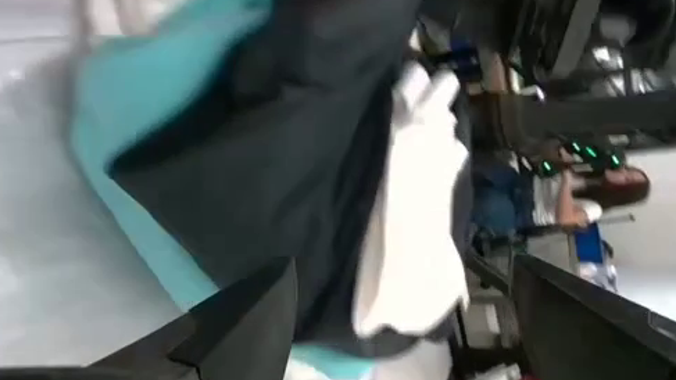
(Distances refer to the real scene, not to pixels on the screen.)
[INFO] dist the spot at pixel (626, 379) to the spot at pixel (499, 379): 69.0 centimetres
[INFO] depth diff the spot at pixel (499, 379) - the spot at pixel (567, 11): 38.2 centimetres
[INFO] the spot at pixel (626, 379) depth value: 6.3 centimetres
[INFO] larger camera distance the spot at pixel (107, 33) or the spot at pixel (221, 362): the spot at pixel (107, 33)
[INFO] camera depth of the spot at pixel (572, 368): 7.7 centimetres
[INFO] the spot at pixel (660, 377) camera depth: 5.7 centimetres
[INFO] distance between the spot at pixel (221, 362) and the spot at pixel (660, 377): 6.0 centimetres
